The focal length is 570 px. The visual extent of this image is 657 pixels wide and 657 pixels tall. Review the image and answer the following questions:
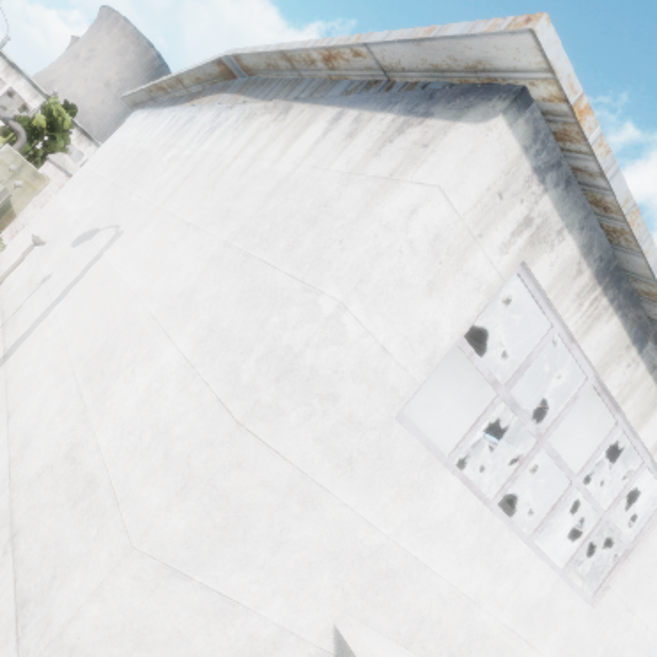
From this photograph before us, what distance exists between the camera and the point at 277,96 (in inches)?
378

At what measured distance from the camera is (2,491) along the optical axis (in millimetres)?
6780

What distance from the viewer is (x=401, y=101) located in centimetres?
661

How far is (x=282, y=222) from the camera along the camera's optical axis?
6.59 m

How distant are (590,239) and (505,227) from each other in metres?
1.31

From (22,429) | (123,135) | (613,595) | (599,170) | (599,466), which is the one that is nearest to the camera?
(599,170)

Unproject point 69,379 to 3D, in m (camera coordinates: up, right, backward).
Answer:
(-0.69, -3.61, -7.61)

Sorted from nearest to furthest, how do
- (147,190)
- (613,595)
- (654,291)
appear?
(654,291), (613,595), (147,190)

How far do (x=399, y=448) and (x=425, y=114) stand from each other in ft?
11.6

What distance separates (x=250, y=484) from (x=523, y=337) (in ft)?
29.0

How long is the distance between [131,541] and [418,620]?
12.7 ft

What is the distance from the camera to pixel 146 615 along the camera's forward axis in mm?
5026

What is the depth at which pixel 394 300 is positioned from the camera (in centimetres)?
533

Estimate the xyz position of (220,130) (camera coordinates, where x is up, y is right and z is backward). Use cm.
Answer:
(387, -211, -1050)

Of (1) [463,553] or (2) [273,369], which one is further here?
(1) [463,553]

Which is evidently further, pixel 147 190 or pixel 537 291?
pixel 147 190

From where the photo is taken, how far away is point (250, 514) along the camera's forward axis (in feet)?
17.3

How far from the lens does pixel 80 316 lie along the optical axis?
29.3 ft

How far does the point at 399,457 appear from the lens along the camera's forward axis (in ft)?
19.8

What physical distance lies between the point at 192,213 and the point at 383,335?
15.1ft

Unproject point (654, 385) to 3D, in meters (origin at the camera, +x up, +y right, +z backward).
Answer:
(-0.68, 4.21, -8.07)

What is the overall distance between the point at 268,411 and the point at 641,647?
888 cm

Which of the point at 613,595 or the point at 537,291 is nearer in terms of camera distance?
the point at 537,291
